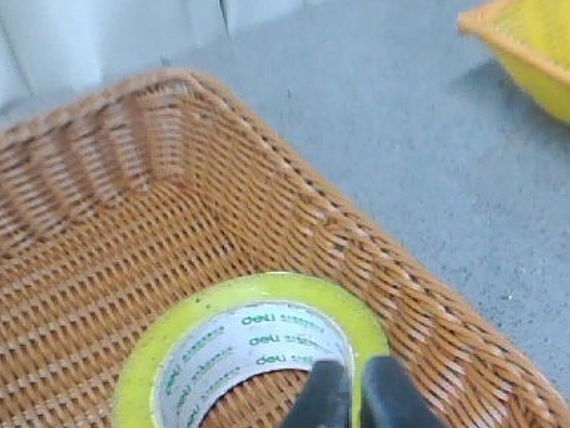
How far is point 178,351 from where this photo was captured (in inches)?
11.89

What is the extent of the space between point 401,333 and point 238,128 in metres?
0.15

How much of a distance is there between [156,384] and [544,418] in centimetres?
14.7

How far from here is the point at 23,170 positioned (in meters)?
0.43

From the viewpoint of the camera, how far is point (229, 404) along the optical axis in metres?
0.34

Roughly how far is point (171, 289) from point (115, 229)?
0.204ft

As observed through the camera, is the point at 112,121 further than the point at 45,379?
Yes

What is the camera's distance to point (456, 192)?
0.45 m

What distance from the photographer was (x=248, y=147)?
0.40 metres

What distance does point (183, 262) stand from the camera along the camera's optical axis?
1.340 ft

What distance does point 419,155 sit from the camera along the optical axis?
1.569 feet

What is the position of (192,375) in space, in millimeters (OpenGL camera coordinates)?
(-39, -68, -313)

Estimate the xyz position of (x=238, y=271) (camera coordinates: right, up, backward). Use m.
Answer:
(-0.025, -0.031, -0.401)

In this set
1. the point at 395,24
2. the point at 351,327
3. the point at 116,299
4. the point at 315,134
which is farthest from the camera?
the point at 395,24

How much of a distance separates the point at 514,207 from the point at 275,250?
15.1 cm

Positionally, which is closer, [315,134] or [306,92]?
[315,134]

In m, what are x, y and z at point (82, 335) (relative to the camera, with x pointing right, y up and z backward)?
(-0.102, -0.061, -0.381)

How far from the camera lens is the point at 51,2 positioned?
54.5 centimetres

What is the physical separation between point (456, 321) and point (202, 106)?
8.44 inches

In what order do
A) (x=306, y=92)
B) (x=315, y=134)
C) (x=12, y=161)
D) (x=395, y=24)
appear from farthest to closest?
(x=395, y=24) → (x=306, y=92) → (x=315, y=134) → (x=12, y=161)

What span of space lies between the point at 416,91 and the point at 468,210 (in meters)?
0.13

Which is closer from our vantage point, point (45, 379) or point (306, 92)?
point (45, 379)

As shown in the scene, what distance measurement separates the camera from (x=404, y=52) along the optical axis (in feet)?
1.88
